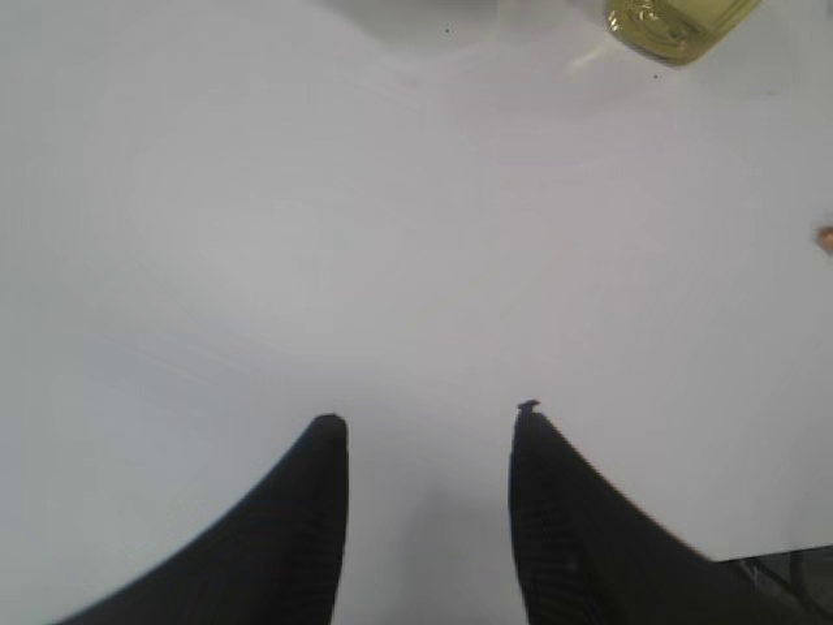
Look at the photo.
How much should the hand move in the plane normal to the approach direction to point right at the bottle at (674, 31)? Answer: right: 12.9 cm and up: 7.8 cm
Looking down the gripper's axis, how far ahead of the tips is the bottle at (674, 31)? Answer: roughly 26.1 cm
